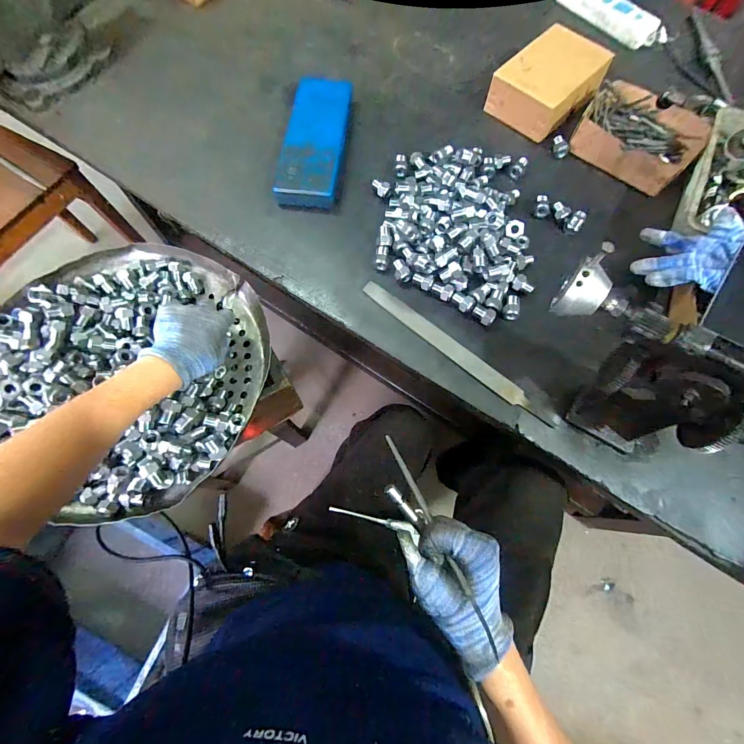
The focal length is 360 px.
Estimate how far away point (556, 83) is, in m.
0.557
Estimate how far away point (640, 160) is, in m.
0.539
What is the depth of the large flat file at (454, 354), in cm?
46.2
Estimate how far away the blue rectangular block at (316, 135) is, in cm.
56.5
